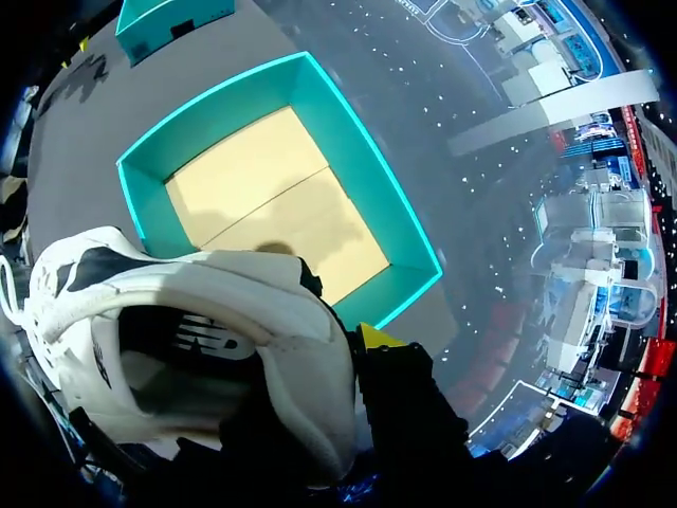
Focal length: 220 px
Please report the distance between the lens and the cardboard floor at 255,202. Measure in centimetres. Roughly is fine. Approximately 34 centimetres.
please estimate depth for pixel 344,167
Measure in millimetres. Close to 337 millimetres.
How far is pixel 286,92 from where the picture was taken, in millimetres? The depth is 302 millimetres.
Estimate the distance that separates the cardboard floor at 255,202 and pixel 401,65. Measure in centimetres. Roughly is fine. Straight line: 49 centimetres.
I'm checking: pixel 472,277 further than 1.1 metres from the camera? No.
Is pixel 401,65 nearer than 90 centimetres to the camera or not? Yes.
